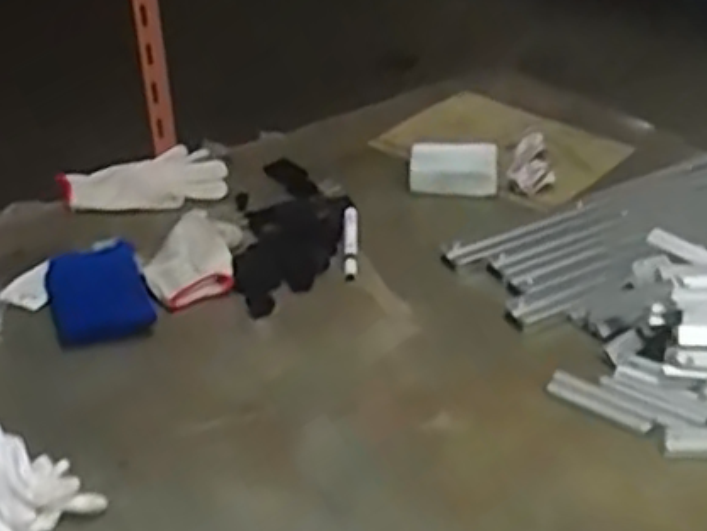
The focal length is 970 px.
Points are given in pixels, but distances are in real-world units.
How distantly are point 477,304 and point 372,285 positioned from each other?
12.1cm

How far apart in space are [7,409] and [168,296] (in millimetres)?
213

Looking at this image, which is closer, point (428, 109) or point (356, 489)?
point (356, 489)

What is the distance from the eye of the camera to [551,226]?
45.36 inches

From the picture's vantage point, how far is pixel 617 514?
0.803m

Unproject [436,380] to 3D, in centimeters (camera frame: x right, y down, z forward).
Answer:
(8.1, 11.3, 94.6)

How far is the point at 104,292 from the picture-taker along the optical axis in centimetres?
107.4

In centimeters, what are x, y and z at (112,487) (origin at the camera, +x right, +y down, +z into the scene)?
(-21.2, 19.5, 83.1)

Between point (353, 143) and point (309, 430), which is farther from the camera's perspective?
point (353, 143)

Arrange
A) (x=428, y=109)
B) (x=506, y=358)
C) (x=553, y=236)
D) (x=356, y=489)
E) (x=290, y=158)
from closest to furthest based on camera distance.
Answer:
(x=356, y=489)
(x=506, y=358)
(x=553, y=236)
(x=290, y=158)
(x=428, y=109)

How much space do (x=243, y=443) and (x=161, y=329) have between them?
0.208m

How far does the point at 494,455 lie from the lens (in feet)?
2.826

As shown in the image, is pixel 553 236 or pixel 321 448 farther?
pixel 553 236

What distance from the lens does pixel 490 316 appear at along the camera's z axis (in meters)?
1.033

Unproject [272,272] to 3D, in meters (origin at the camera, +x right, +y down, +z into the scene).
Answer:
(-0.093, 0.008, 1.102)

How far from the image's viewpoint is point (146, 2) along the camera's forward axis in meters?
1.212

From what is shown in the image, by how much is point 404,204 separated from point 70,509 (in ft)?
1.954

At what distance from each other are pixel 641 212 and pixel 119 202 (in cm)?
64.8

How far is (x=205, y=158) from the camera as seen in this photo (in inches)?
51.69

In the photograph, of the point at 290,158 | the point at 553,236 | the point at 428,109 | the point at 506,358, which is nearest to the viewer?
the point at 506,358

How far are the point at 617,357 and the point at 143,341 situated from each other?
0.492 metres

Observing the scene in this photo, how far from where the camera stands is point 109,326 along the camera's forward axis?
3.398 ft

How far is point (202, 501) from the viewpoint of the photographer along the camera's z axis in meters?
0.806
